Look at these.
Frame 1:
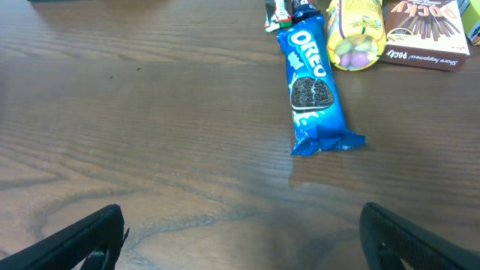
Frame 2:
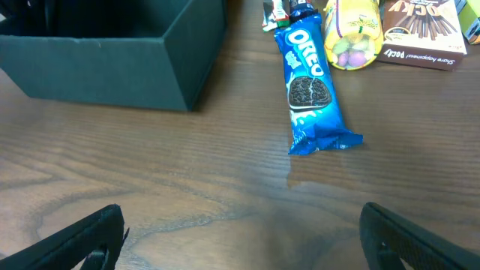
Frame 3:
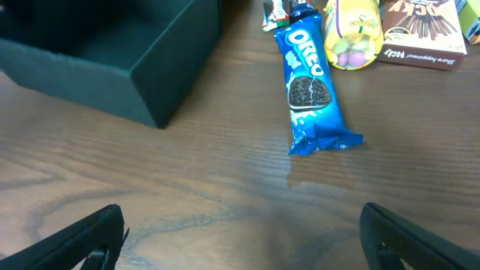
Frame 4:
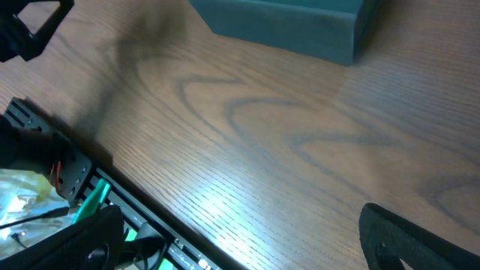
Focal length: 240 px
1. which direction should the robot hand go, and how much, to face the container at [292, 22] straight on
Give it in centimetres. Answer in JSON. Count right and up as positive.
{"right_cm": 5.5, "up_cm": 7.2}
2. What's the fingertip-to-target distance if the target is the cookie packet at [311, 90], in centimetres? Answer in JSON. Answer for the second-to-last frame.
{"estimate_cm": 15.0}
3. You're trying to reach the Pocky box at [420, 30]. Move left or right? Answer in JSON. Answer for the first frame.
{"estimate": "right"}
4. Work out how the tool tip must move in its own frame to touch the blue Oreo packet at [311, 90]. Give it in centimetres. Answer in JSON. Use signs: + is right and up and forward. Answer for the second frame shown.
{"right_cm": 6.3, "up_cm": 1.8, "forward_cm": 13.5}
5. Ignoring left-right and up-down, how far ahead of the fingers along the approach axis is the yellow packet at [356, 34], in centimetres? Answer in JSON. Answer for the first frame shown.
{"estimate_cm": 18.1}
